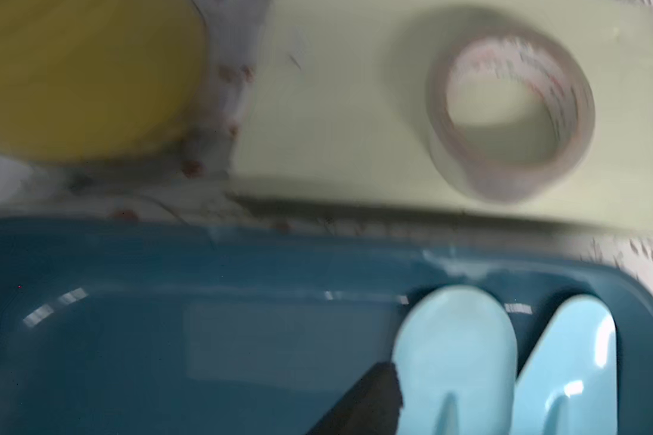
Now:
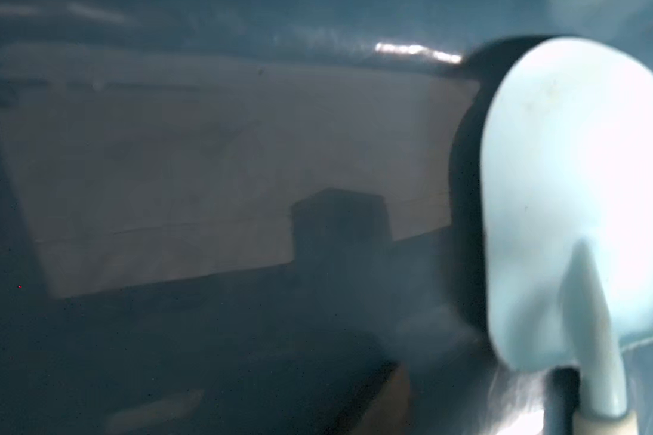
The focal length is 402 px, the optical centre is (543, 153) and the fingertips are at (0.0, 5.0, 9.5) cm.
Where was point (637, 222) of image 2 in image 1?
[482, 387]
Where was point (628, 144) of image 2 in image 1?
[481, 343]
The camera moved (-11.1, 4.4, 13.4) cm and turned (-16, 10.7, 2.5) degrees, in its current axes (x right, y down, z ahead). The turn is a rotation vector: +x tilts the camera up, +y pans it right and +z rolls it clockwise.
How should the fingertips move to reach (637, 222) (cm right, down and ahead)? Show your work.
Match in image 1: (482, 387)
Lens distortion: small
With the camera's turn undone = (482, 387) rotated by (16, -10.7, -2.5) degrees = (421, 265)
Shift in x = 421 - 637 = -216 px
Pixels from centre = 421 - 543 = -122 px
Depth = (focal length · move right - pixels from centre · move ahead) / shift = (402 · (-11.1) - (-122) · 13.4) / (-216) = (-4462.2 - (-1634.8)) / (-216) = -2827.4 / (-216) = 13.1 cm
Right of the camera ≈ 3.1 cm
Down from the camera ≈ 2.1 cm
From the fingertips = (right, down, depth) - fingertips = (3.1, 2.1, 13.1) - (0.0, 5.0, 9.5) = (3.1, -2.9, 3.6) cm
Between the fingers? no
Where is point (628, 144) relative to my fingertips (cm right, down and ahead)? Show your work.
Match in image 1: (481, 343)
Lens distortion: small
With the camera's turn undone = (481, 343) rotated by (16, -10.7, -2.5) degrees = (415, 228)
Shift in x = 415 - 628 = -213 px
Pixels from centre = 415 - 543 = -128 px
Depth = (focal length · move right - pixels from centre · move ahead) / shift = (402 · (-11.1) - (-128) · 13.4) / (-213) = (-4462.2 - (-1715.2)) / (-213) = -2747 / (-213) = 12.9 cm
Right of the camera = (x - centre x) · depth / focal length = (628 - 543) · 12.9 / 402 = 2.7 cm
Down from the camera = (y - centre y) · depth / focal length = (144 - 153) · 12.9 / 402 = -0.3 cm
From the fingertips = (right, down, depth) - fingertips = (2.7, -0.3, 12.9) - (0.0, 5.0, 9.5) = (2.7, -5.3, 3.4) cm
Between the fingers? no
